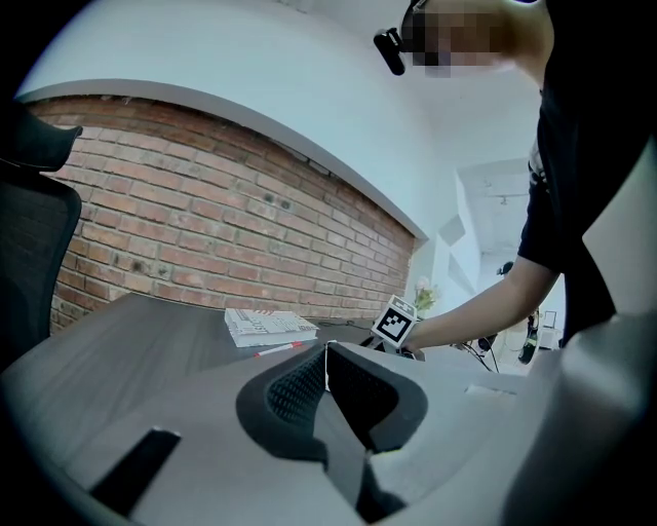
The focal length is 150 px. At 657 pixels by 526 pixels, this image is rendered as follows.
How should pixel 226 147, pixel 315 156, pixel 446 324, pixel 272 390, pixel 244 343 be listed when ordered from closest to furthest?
pixel 272 390 < pixel 446 324 < pixel 244 343 < pixel 226 147 < pixel 315 156

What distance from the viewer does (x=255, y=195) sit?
1.723 ft

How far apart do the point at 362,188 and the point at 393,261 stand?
0.568 metres

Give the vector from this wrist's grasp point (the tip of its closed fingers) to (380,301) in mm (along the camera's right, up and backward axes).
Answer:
(339, -202, -887)

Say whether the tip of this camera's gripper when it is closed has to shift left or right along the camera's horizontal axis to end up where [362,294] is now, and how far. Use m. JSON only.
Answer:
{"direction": "right", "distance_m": 0.194}

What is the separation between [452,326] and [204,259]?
0.695m

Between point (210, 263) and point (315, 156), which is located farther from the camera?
point (315, 156)

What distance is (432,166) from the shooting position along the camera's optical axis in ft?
3.799

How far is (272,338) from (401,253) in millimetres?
1062

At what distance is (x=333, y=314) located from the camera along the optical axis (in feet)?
2.535

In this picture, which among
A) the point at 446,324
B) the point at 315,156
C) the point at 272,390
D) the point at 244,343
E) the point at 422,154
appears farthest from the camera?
the point at 422,154

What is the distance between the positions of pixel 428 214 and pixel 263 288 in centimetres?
125.2

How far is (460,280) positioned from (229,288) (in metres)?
3.057

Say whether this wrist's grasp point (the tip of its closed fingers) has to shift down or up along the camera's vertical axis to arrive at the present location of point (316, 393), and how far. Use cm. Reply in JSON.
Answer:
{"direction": "down", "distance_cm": 3.4}

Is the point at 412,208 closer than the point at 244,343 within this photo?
No

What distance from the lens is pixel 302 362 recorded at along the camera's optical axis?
0.081 m

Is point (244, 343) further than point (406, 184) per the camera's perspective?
No

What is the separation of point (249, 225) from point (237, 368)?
459mm

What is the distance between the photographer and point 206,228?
44.1 cm

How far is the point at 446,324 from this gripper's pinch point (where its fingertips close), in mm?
254

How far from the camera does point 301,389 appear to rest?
74 millimetres

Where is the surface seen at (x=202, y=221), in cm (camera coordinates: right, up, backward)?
(-42.5, 14.3, -43.0)

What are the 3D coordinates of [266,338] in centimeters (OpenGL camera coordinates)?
(-15.8, -19.1, -35.7)

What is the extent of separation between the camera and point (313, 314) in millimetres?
707

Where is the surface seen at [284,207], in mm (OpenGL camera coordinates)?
(-178, 230, -596)

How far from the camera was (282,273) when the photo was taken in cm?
61.1

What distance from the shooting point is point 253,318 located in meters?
0.415
